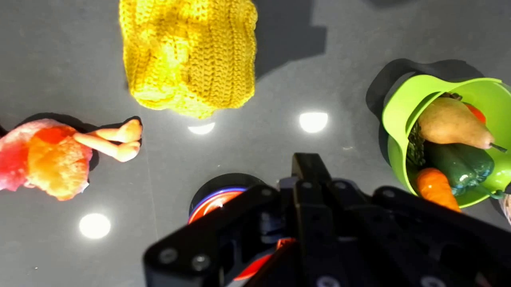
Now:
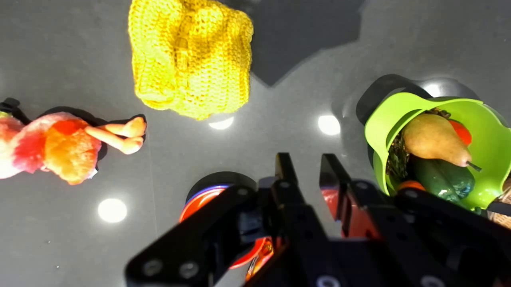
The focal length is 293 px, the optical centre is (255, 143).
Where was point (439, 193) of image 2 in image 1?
[459, 180]
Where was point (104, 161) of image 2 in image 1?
[96, 172]
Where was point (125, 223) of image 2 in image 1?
[123, 239]
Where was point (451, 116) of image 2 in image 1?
[462, 99]
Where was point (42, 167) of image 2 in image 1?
[26, 183]
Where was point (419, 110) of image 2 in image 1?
[438, 92]
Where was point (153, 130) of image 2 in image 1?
[150, 133]
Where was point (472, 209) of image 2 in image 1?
[493, 192]
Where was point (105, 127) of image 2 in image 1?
[96, 133]
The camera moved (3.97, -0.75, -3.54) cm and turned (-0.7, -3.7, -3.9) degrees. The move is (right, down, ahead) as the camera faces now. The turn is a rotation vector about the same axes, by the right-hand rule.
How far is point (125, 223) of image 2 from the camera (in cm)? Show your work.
In image 1: (123, 239)
Lens distortion: small
Corrected for the turn = (123, 239) rotated by (0.7, 3.7, 3.9) degrees = (140, 224)
Disparity in x = 140 − 125 = 15 px
Pixels from centre = 140 − 255 = -115 px
Depth = (focal length × move right − pixels from centre × move ahead) / disparity = (293 × 3.97 − (-115) × (-3.54)) / 15 = (1163.21 − 407.1) / 15 = 756.11 / 15 = 50.4 cm
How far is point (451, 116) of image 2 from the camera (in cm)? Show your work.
In image 1: (462, 99)
Lens distortion: small
Corrected for the turn = (462, 99) rotated by (0.7, 3.7, 3.9) degrees = (495, 109)
Disparity in x = 495 − 451 = 44 px
Pixels from centre = 495 − 255 = 240 px
Depth = (focal length × move right − pixels from centre × move ahead) / disparity = (293 × 3.97 − 240 × (-3.54)) / 44 = (1163.21 − (-849.6)) / 44 = 2012.81 / 44 = 45.7 cm
